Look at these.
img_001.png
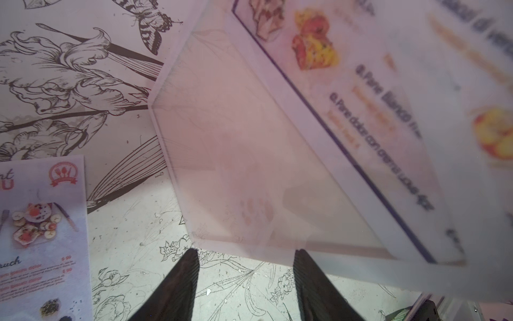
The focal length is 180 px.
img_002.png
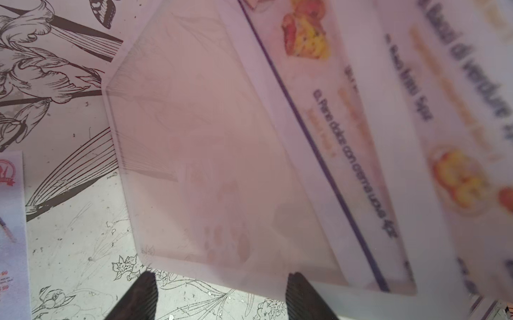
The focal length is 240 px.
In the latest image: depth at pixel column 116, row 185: 20.9 centimeters
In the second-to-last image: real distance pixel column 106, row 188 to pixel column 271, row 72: 19.6 centimeters
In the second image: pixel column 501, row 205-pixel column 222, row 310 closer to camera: pixel column 501, row 205
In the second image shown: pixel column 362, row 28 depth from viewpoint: 7.4 centimeters
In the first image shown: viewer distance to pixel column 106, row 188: 18.4 centimeters
